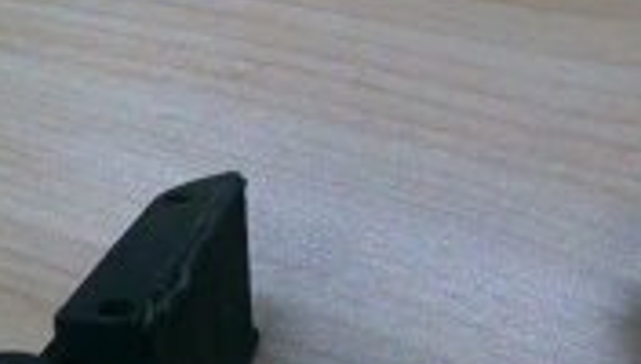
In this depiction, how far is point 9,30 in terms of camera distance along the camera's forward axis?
0.459 feet

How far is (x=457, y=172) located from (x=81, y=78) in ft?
0.205

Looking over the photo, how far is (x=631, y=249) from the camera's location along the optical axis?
10.9cm

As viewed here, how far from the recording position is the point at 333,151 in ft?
0.400

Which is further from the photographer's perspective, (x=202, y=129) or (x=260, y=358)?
(x=202, y=129)

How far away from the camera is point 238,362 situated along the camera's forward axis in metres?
0.093

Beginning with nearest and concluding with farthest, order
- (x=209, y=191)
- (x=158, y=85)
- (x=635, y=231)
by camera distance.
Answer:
(x=209, y=191) → (x=635, y=231) → (x=158, y=85)

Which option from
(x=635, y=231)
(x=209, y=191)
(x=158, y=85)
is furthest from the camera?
(x=158, y=85)

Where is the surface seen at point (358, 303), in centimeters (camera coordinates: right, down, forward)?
(0.5, 1.7, 10.9)

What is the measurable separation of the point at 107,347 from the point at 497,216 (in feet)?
0.213

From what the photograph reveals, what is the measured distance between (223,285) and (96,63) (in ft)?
0.211

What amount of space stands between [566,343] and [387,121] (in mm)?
44

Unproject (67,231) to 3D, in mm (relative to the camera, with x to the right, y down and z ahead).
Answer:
(-36, 7, 119)

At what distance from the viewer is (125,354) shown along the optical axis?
0.216 ft

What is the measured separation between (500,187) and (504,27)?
1.24 inches

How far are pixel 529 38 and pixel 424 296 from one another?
5.0 cm

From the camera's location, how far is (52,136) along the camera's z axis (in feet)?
0.419

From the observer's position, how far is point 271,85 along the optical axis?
12.9 cm

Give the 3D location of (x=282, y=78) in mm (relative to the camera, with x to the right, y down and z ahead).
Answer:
(-6, -17, 130)

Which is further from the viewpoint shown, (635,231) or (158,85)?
(158,85)

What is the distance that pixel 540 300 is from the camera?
107mm

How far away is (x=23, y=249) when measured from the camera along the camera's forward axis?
118mm
